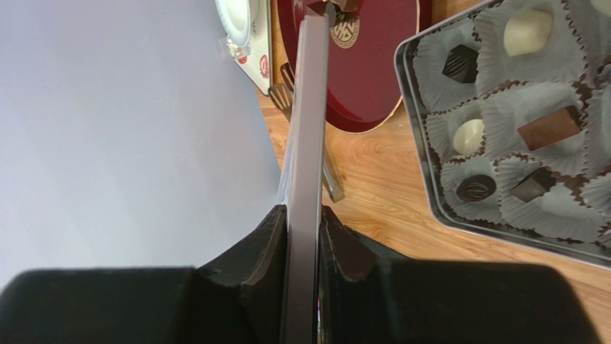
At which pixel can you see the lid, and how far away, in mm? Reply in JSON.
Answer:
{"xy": [307, 129], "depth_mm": 125}

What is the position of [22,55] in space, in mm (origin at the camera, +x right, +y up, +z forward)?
(-610, 253, 667)

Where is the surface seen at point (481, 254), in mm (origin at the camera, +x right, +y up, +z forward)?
(205, -96, 348)

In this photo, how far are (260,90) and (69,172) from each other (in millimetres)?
496

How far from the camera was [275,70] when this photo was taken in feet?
2.189

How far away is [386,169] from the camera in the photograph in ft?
1.470

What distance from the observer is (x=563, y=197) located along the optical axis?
22.8 cm

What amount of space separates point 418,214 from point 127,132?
708 millimetres

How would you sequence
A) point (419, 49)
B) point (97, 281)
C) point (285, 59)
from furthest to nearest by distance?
point (285, 59)
point (419, 49)
point (97, 281)

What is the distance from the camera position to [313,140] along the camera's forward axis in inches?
4.86

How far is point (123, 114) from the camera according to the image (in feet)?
2.490

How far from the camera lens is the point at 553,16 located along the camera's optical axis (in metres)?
0.190

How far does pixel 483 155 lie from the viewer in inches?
10.68

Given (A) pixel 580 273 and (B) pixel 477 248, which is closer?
(A) pixel 580 273

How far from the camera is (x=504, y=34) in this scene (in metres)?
0.215

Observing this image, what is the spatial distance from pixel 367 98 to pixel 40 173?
756mm

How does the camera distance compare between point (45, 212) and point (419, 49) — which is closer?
point (419, 49)

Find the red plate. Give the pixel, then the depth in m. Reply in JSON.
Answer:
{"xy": [365, 72], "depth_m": 0.409}

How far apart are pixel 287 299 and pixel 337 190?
1.615 feet
